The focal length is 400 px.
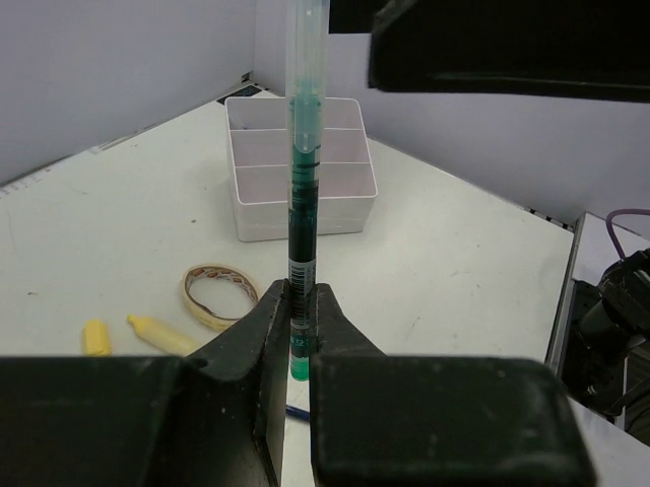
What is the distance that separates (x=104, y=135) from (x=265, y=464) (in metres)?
0.726

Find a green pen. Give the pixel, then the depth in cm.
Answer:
[303,203], 12.5 cm

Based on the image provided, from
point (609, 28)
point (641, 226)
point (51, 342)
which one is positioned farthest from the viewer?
point (641, 226)

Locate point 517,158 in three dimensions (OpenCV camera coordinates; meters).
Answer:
(0.359, -0.159, 0.712)

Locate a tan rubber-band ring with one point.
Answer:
[221,294]

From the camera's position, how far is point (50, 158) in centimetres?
61.2

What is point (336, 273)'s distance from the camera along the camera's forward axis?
53.2 cm

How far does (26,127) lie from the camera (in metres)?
0.560

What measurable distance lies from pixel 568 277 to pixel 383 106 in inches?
17.80

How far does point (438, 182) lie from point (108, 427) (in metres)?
0.731

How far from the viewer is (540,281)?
1.899 feet

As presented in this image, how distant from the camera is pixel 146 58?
665mm

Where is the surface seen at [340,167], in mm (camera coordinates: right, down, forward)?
(33, -111, 558)

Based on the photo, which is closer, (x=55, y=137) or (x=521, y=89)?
(x=521, y=89)

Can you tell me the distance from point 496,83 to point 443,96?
2.300ft

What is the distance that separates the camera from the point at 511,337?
50.2 cm

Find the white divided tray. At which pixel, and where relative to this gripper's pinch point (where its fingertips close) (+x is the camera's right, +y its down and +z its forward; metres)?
(254, 218), offset (-0.075, -0.054, 0.364)

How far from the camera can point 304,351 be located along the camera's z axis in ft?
0.474

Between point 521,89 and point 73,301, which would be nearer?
point 521,89

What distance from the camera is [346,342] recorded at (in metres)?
0.088
